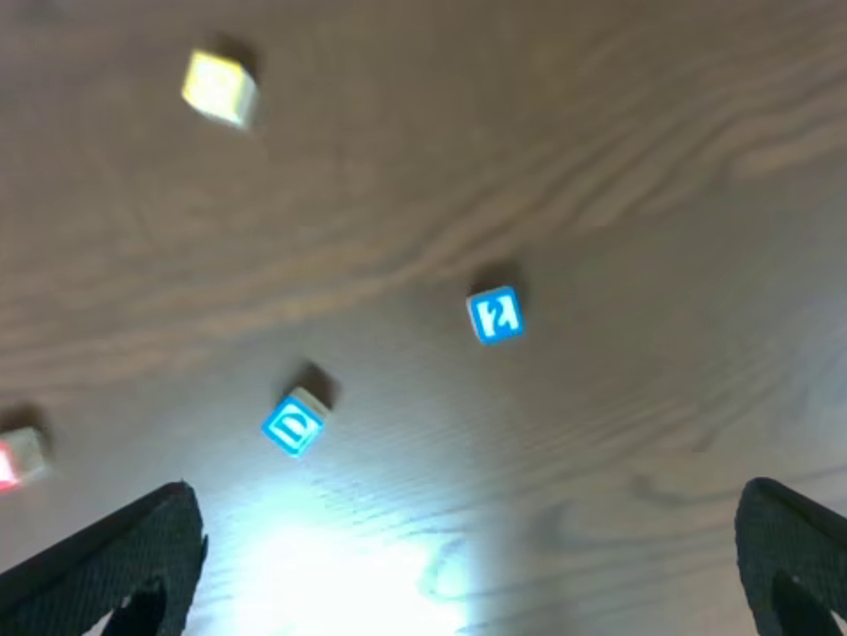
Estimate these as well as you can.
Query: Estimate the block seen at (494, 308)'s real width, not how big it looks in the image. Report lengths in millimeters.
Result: About 32mm
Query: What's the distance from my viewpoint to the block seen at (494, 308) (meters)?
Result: About 0.369m
